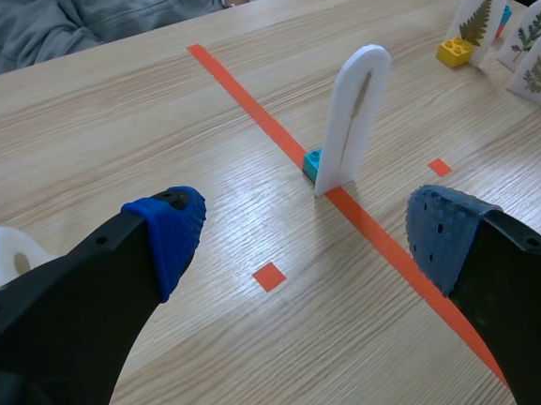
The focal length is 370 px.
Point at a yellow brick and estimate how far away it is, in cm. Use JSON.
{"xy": [455, 50], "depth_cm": 48.6}
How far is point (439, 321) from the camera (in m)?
0.287
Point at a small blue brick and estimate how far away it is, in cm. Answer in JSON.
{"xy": [311, 162], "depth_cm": 35.4}
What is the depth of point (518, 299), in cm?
8.3
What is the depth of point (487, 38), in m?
0.471
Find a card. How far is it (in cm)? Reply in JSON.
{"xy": [353, 114], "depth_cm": 28.6}
